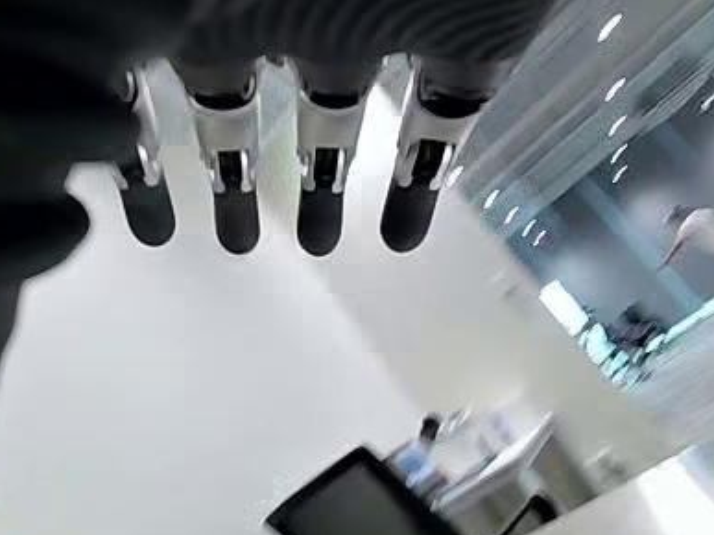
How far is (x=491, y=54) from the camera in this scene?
9.6 centimetres

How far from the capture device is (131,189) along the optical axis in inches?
6.20

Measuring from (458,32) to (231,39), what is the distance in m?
0.031

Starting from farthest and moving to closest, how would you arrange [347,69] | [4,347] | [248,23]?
[347,69] > [248,23] > [4,347]

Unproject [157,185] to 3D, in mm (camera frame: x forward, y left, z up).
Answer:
(163, 56, 23)

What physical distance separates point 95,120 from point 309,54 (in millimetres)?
41

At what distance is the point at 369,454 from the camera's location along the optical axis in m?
1.121

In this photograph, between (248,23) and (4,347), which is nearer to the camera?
(4,347)

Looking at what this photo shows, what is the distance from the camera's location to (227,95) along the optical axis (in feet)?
0.449

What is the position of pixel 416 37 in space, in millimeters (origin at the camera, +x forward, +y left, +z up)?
(87, -7, 31)

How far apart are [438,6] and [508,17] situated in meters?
0.011

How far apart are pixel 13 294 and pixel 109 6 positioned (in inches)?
1.06

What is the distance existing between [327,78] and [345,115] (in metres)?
0.022

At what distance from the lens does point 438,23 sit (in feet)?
0.280

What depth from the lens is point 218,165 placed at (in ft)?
0.533

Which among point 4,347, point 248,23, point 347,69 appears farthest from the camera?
point 347,69

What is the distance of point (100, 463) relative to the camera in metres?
1.046

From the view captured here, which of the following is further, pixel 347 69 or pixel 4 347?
pixel 347 69

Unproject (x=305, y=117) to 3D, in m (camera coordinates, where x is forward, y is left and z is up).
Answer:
(0.157, 0.014, 0.038)

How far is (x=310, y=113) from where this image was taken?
15.3 cm

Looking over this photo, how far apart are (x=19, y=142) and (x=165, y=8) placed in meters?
0.019

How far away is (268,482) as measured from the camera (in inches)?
52.52
